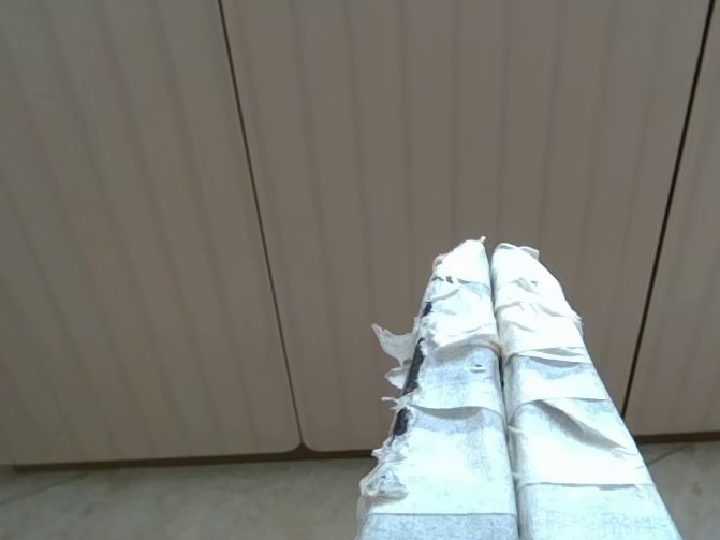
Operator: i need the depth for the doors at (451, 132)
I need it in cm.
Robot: The doors at (451, 132) sits about 66.6 cm away.
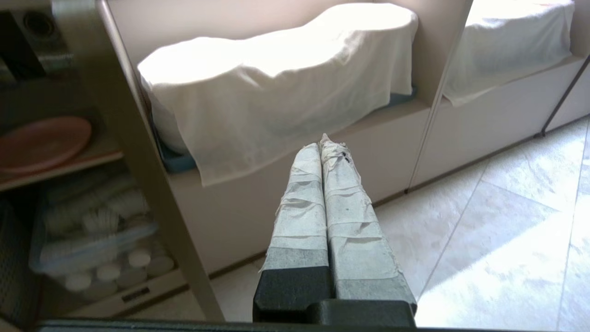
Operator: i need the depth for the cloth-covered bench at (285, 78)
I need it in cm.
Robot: The cloth-covered bench at (285, 78) sits about 72.2 cm away.
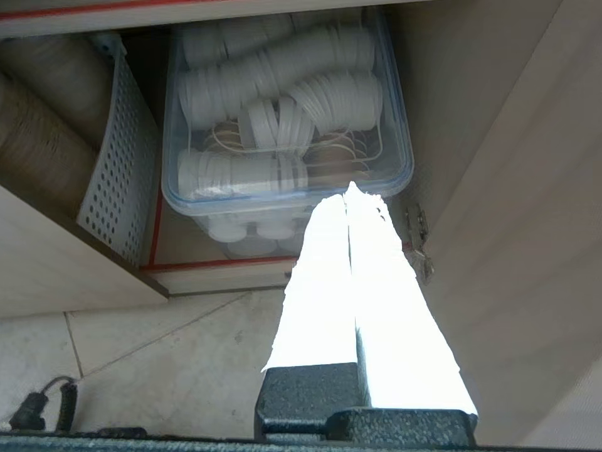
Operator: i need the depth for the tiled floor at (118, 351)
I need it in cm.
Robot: The tiled floor at (118, 351) sits about 70.9 cm away.
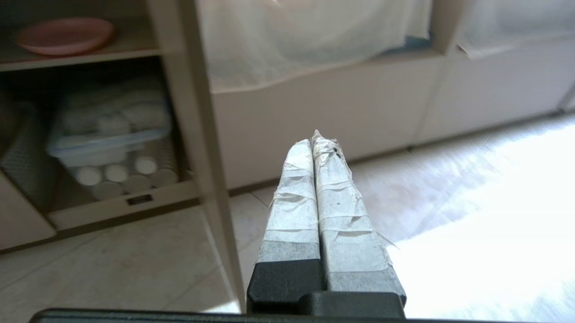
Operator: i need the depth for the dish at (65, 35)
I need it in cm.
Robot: The dish at (65, 35) sits about 72.3 cm away.
